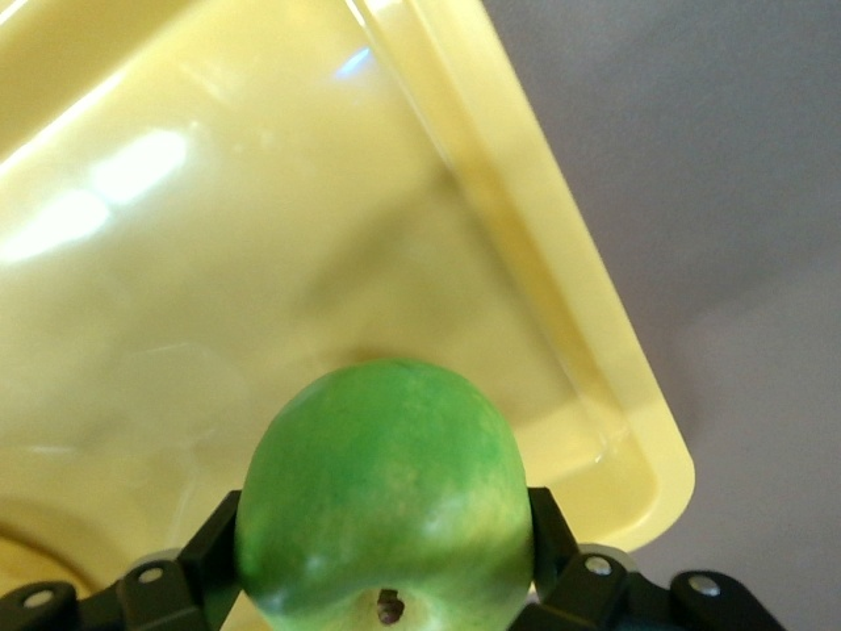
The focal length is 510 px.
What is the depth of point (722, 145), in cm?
16.0
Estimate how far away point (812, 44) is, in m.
0.147
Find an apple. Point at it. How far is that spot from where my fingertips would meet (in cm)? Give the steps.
Where the fingertips would meet: at (390, 502), depth ≈ 16.4 cm
Apple: at (384, 515), depth ≈ 11.1 cm
Ahead = object depth - fingertip depth = 11.1 - 16.4 = -5.3 cm
Right of the fingertips ≈ 0.2 cm
Down from the fingertips ≈ -1.6 cm
Distance = √(ahead² + right² + down²) = √((-5.3)² + 0.2² + (-1.6)²) = 5.5 cm
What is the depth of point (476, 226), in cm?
16.0
